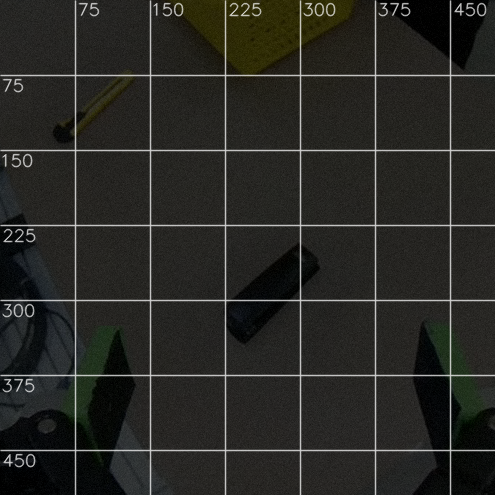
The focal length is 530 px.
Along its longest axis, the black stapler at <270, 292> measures 11.8 cm.
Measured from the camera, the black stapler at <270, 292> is 52.7 cm away.
